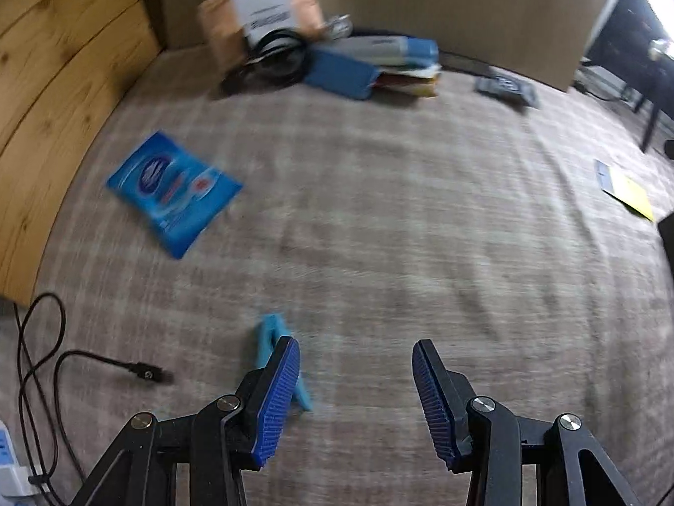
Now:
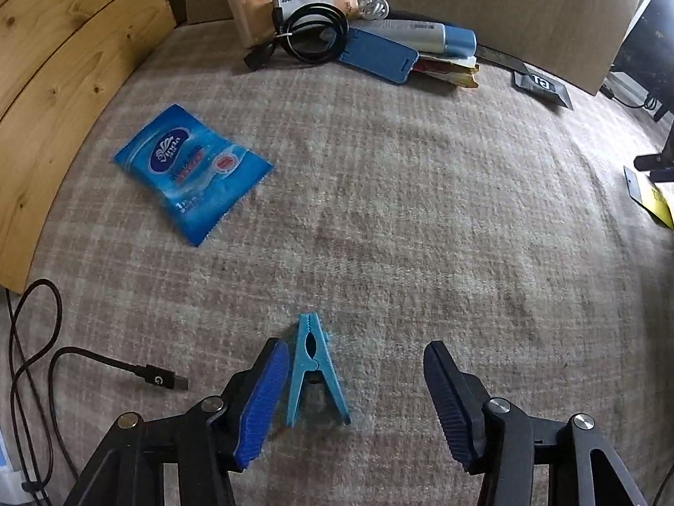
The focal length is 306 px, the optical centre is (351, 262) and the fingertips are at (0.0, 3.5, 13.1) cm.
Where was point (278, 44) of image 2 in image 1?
[249, 70]
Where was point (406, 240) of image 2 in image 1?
[362, 245]
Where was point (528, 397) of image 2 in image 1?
[486, 389]
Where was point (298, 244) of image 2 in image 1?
[265, 253]
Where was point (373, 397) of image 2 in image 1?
[332, 388]
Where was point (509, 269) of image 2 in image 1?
[464, 268]
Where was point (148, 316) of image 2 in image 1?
[139, 321]
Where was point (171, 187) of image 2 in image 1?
[157, 207]
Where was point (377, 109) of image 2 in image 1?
[338, 125]
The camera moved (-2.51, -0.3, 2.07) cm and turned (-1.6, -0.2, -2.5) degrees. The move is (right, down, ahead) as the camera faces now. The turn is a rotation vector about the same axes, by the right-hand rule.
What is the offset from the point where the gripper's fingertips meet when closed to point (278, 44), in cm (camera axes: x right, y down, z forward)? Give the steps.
Match in image 1: (249, 70)
Lens distortion: too large to triangulate
Depth ≈ 22.8 cm
Right of the camera ≈ -6.9 cm
Down from the camera ≈ -20.5 cm
Offset = (right, down, depth) - fingertips = (-6.9, -20.5, 22.8) - (0.0, 3.5, 13.1) = (-6.9, -24.0, 9.7) cm
Between the fingers? no
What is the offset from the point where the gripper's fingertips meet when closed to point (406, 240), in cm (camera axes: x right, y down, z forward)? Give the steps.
Match in image 1: (362, 245)
Lens distortion: small
Without the rotation = (362, 245) rotated by (1.6, 0.2, 2.5) degrees = (364, 237)
Parallax in x = 364 - 406 = -42 px
Pixels from centre = 364 - 351 = 13 px
Depth = (focal length × move right - pixels from centre × move ahead) / parallax = (306 × (-2.51) - 13 × 2.07) / (-42) = (-768.06 - 26.91) / (-42) = -794.97 / (-42) = 18.9 cm
Right of the camera = (x - centre x) × depth / focal length = (406 - 351) × 18.9 / 306 = 3.4 cm
Down from the camera = (y - centre y) × depth / focal length = (240 - 262) × 18.9 / 306 = -1.4 cm
Offset = (right, down, depth) - fingertips = (3.4, -1.4, 18.9) - (0.0, 3.5, 13.1) = (3.4, -4.9, 5.8) cm
Between the fingers? no
